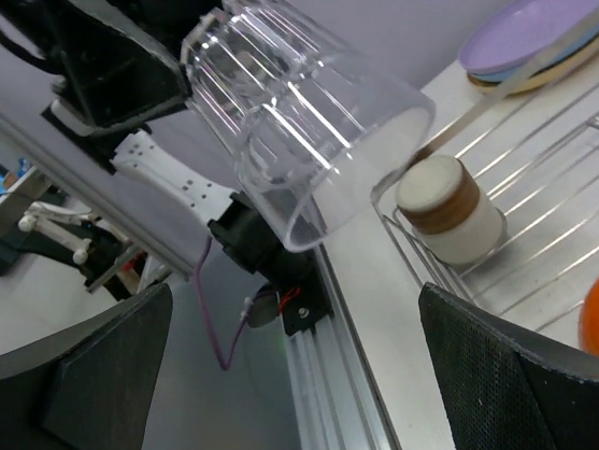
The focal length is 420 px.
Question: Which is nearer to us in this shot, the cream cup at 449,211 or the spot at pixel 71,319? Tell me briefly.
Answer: the cream cup at 449,211

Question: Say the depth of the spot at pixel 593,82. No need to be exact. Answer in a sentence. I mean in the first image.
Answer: I'd say 47 centimeters.

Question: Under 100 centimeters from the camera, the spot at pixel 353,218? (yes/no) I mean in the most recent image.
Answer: Yes

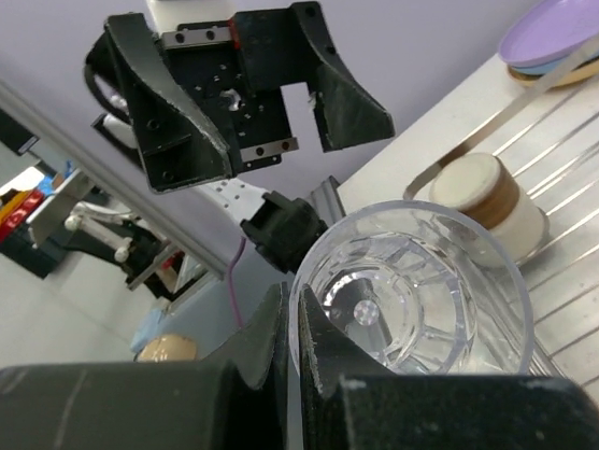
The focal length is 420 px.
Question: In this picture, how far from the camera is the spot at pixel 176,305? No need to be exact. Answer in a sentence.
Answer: Its depth is about 101 centimeters.

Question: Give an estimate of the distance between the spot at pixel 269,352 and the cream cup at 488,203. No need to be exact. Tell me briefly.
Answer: About 30 centimeters apart.

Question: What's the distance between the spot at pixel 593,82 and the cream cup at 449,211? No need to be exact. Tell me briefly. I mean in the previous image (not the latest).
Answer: Looks like 28 centimeters.

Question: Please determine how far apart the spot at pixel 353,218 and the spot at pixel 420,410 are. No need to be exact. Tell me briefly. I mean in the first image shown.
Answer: Best guess: 31 centimeters.

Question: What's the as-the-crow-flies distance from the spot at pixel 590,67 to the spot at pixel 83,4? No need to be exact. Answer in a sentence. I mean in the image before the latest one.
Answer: My estimate is 54 centimeters.

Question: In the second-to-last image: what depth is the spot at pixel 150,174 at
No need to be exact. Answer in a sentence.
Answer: I'd estimate 57 centimeters.

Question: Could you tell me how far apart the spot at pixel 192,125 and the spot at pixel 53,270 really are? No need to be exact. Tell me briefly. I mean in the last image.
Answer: Roughly 284 centimeters.

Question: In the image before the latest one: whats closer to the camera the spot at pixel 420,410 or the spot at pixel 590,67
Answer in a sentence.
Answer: That's the spot at pixel 420,410.

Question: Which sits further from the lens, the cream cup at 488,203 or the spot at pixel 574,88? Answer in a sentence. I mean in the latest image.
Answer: I think the spot at pixel 574,88.

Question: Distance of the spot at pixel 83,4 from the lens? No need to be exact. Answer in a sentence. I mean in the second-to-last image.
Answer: I'd estimate 19 centimeters.

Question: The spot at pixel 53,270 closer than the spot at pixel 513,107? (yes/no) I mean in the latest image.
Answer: No

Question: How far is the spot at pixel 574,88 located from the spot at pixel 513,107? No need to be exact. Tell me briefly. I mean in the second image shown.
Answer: About 19 centimeters, straight-line.

